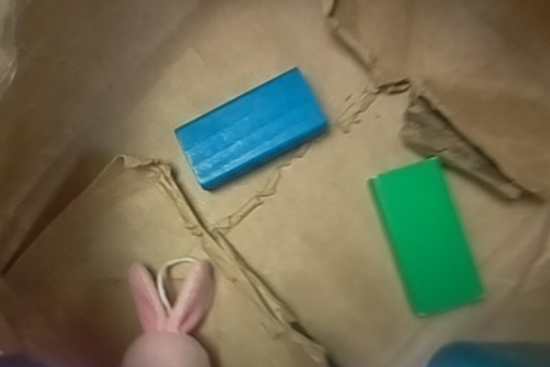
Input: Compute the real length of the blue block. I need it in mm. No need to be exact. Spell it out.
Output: Sixty-one millimetres
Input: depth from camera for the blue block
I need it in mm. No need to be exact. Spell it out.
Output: Two hundred eleven millimetres
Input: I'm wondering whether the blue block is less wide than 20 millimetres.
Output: No
